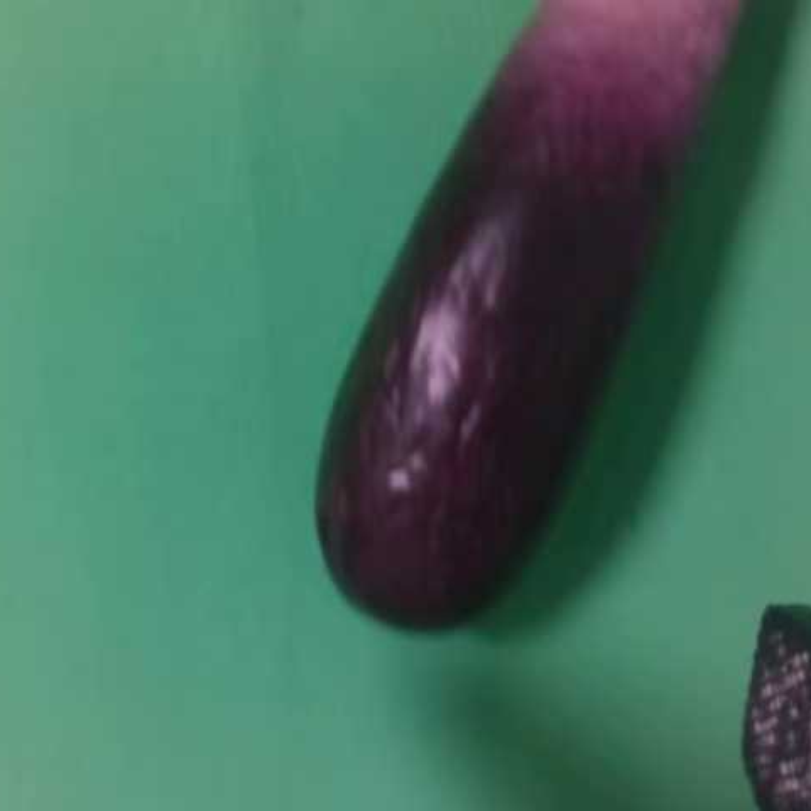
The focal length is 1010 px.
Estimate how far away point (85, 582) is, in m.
0.214
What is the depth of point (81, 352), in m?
0.213
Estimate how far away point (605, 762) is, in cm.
19.4
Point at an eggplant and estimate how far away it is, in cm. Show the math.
Position in the image: (484, 355)
Edges: (404, 243), (624, 336)
Apparent span = sqrt((624 - 404)^2 + (336 - 243)^2) = 239 px
Real span ≈ 3.9 cm
Depth = focal length * real span / apparent span = 1010 * 3.9 / 239 = 16.5 cm
